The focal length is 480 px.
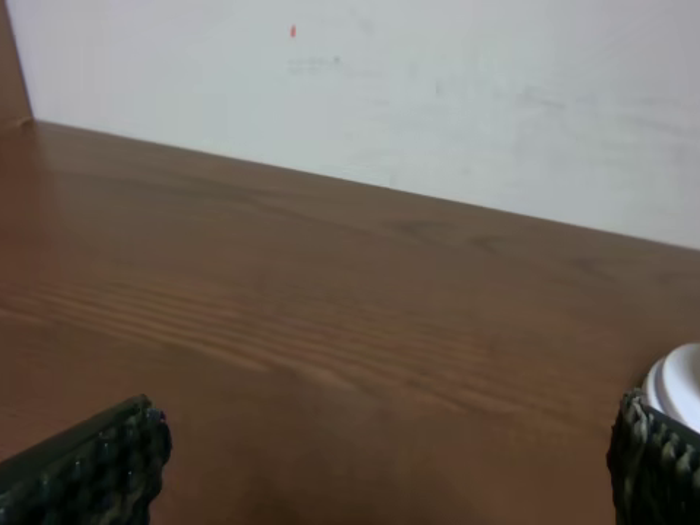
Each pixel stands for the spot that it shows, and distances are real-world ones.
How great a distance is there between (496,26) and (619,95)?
0.160m

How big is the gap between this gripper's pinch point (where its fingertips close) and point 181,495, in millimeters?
202

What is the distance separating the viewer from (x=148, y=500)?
0.097m

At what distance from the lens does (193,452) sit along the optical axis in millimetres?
272

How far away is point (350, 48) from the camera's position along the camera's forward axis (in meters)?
0.547

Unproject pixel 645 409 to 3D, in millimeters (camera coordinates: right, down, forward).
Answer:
(56, 28, 85)

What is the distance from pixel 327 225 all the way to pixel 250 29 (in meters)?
0.254

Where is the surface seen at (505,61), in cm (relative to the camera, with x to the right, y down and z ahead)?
(17.5, -22.6, 51.8)

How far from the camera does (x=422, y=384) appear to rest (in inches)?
12.94

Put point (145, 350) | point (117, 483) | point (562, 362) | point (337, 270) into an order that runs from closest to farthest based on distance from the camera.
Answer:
point (117, 483) → point (145, 350) → point (562, 362) → point (337, 270)

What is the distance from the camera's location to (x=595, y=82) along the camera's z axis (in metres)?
0.508

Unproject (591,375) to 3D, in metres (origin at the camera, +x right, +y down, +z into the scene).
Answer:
(0.187, 0.088, 0.350)

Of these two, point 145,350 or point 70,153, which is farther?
point 70,153

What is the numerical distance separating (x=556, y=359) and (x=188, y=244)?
13.27 inches

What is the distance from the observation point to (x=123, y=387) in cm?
30.7

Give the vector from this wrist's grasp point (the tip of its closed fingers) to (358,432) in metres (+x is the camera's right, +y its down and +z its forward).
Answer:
(-0.003, 0.071, 0.197)

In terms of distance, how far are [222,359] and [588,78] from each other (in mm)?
480

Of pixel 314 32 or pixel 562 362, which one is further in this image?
pixel 314 32

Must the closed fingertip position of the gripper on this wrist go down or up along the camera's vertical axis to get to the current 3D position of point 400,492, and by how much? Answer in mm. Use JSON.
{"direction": "down", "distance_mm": 94}

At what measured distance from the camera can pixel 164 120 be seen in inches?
25.25

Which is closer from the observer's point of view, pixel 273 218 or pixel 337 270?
pixel 337 270

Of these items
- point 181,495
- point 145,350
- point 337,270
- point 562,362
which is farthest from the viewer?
point 337,270

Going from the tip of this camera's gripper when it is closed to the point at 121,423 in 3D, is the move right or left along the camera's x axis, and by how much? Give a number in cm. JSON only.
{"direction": "left", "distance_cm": 4.8}

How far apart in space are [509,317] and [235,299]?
0.232 metres

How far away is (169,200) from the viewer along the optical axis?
0.520 metres

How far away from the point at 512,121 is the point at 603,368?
0.314m

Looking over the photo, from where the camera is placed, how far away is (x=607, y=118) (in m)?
0.523
